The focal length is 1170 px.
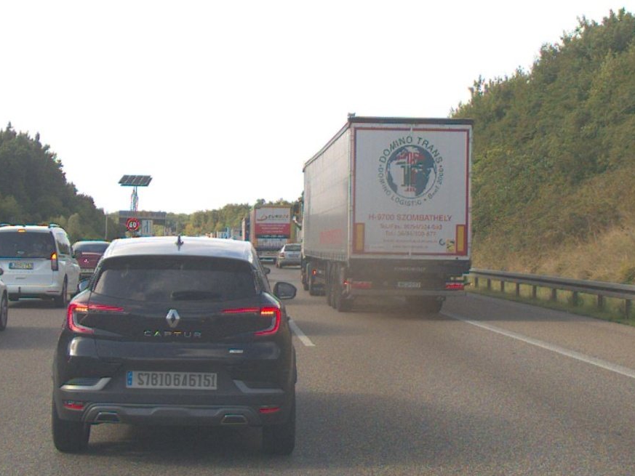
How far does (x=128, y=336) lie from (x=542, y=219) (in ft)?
132

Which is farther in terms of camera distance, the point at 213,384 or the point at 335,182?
the point at 335,182

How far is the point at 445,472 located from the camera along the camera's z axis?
26.5 feet

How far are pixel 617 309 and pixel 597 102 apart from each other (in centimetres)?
3558

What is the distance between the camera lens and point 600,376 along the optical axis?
14.3m

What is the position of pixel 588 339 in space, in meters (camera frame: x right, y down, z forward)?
(4.52, 1.61, 19.92)

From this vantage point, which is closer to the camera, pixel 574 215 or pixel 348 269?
pixel 348 269

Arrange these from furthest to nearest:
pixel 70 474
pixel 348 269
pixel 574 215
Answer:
pixel 574 215
pixel 348 269
pixel 70 474

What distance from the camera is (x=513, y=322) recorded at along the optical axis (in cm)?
2391

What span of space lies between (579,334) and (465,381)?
7.67 metres

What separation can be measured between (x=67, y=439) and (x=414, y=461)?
2.48 m

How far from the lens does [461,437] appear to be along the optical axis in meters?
9.55

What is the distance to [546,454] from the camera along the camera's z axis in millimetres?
8951

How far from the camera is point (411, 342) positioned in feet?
61.3

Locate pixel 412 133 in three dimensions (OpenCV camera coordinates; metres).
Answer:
(1.92, -2.03, 24.16)

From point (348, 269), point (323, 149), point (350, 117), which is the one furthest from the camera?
point (323, 149)

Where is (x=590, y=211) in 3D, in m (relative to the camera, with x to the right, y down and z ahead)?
(10.30, -0.96, 45.08)

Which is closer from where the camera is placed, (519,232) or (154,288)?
(154,288)

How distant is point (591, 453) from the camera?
9059mm

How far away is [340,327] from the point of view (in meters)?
21.9

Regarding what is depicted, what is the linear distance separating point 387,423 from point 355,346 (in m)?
7.72

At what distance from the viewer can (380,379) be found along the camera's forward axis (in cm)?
1348

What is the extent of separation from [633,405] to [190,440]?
16.2ft
